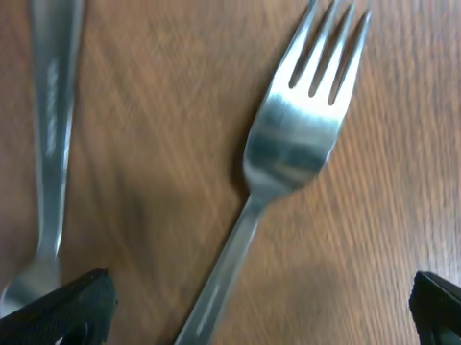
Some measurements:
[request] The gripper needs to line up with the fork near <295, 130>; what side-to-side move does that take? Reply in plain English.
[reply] Best guess: 1.2 centimetres to the right.
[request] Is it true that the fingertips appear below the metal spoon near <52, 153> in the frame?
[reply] Yes.
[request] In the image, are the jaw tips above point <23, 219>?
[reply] No.
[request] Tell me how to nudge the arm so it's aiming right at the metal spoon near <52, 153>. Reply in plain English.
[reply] The move is 7.7 centimetres to the left and 2.9 centimetres up.
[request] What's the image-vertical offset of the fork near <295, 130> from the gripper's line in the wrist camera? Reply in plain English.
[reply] Should be 3.9 centimetres up.
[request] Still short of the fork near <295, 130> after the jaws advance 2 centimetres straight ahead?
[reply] Yes.
